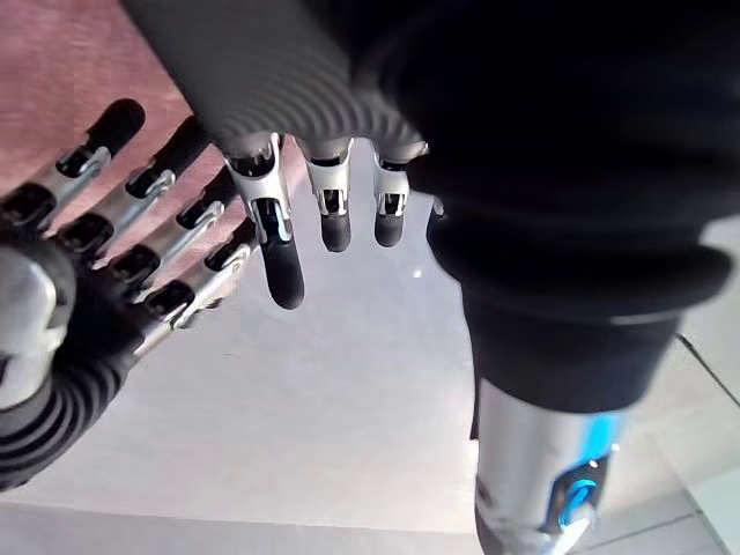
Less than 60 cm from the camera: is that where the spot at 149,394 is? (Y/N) Y
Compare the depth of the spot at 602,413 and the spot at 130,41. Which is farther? the spot at 130,41
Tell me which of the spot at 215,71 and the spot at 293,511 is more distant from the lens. the spot at 293,511
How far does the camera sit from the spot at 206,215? about 15.1 cm
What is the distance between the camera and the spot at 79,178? about 12.9 cm
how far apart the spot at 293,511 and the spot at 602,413 about 81.8 cm
